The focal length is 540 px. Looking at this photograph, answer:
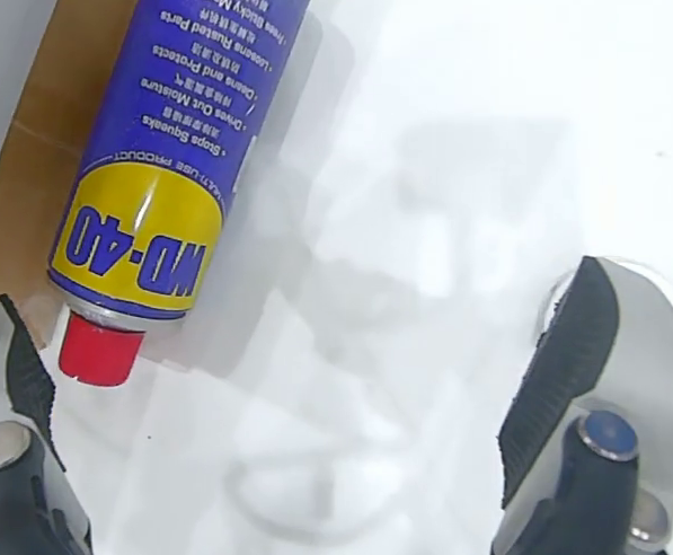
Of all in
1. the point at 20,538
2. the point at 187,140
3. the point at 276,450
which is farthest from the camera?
the point at 276,450

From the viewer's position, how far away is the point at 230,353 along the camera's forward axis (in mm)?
272

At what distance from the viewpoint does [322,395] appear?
0.853 ft

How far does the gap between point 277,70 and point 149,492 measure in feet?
0.719

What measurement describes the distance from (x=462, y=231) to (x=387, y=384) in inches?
3.00

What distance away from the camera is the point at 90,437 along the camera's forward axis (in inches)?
11.63

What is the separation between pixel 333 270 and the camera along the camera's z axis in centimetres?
25.8

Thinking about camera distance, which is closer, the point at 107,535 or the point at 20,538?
the point at 20,538

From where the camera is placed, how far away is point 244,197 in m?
0.270

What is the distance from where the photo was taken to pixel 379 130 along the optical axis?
0.251 metres

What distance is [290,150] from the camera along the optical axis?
0.263 metres

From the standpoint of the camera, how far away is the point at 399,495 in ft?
0.823

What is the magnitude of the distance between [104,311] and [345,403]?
114 mm

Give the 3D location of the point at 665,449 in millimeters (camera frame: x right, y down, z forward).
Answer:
(43, 23, 74)

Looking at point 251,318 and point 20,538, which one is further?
point 251,318

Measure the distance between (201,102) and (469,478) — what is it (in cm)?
19.3

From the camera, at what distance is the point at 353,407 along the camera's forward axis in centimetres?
25.6

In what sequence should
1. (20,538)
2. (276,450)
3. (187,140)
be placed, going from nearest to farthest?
(20,538) < (187,140) < (276,450)

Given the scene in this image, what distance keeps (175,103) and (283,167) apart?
2.74 inches

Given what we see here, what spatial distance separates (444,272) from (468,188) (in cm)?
3.8

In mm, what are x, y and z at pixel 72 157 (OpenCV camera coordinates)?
(-136, -57, 272)

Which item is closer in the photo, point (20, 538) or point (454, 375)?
point (20, 538)

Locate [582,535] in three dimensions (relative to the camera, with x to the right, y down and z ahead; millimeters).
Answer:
(29, 31, 66)
